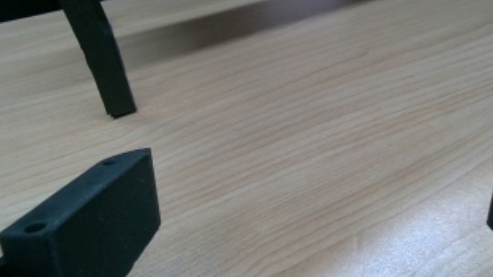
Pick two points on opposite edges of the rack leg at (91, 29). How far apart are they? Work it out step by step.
Real span ≈ 2.3 cm
Endpoints: (76, 36), (108, 22)
Apparent span = √((108 − 76)² + (36 − 22)²) = 35 px
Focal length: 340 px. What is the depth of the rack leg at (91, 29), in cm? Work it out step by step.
Distance from the camera = focal length × real span / apparent span = 340 × 2.3 / 35 = 22.3 cm
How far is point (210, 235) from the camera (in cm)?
17.9
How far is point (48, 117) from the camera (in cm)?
28.6
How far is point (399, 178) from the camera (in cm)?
19.8
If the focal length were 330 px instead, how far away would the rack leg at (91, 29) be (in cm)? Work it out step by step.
Distance from the camera = focal length × real span / apparent span = 330 × 2.3 / 35 = 21.7 cm
